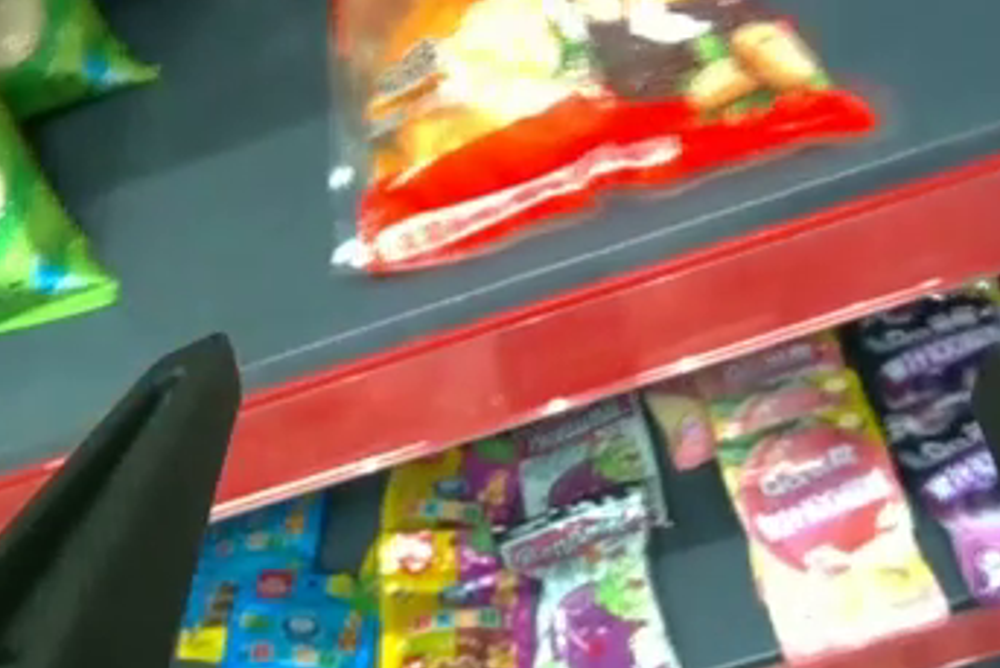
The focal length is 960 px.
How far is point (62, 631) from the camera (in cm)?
8.0
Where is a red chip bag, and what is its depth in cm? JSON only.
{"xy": [572, 62], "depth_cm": 30.3}
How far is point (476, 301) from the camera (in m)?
0.32
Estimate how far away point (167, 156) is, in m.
0.42
